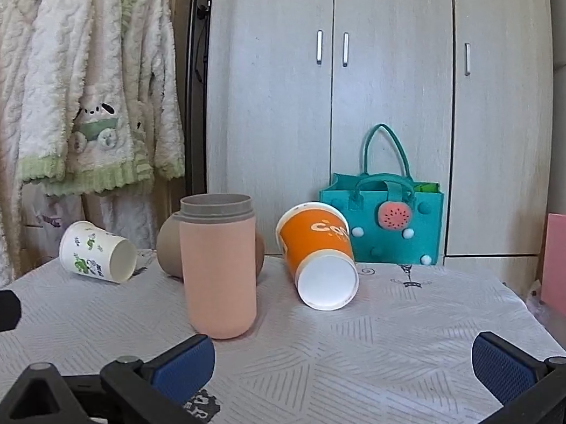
* **pale wardrobe (x, y):** (381,60)
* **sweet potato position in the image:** not in the image
* **table in frame:** yes
* **the lidless tumbler located at (217,267) width (real):** 0.061 m
* **teal felt bag pixel:** (383,221)
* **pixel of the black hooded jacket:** not in the image
